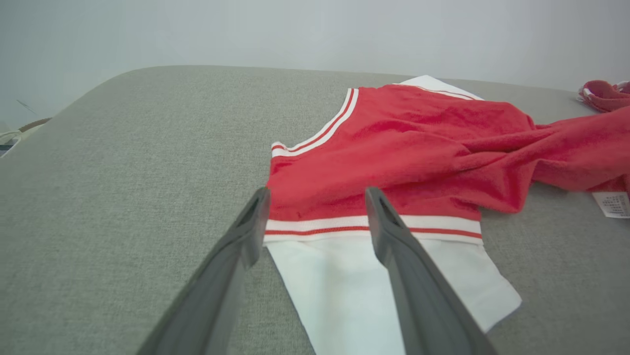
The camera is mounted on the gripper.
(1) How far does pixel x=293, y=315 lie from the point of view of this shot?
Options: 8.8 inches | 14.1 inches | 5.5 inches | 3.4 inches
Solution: 5.5 inches
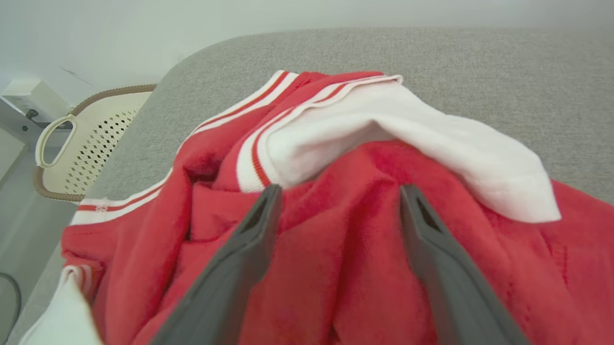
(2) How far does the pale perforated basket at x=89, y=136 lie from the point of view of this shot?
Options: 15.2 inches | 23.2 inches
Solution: 23.2 inches
